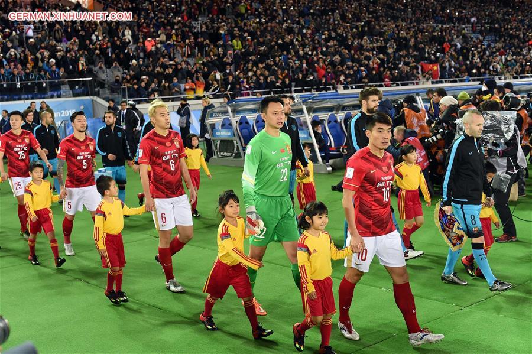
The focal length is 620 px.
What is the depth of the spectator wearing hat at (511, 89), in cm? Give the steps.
Endpoints: (507, 81), (515, 94)
Physical span ≈ 30.5 cm
Apparent span = sqrt((515 - 507)^2 + (94 - 81)^2) = 15 px
Depth = focal length * physical span / apparent span = 620 * 30.5 / 15 = 1260.7 cm
